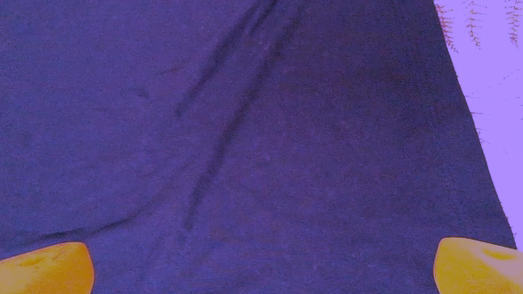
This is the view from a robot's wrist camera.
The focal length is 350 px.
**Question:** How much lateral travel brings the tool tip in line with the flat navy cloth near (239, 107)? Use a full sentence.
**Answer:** The left/right displacement of the flat navy cloth near (239, 107) relative to the tool tip is 1.5 centimetres to the left.

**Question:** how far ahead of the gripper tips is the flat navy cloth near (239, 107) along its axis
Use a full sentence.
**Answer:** The approach-axis offset between the TCP and the flat navy cloth near (239, 107) is 17.3 centimetres.

